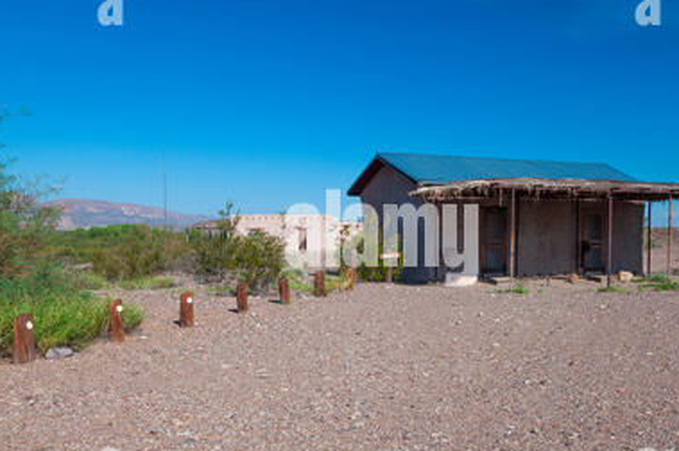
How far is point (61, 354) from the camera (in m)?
7.049
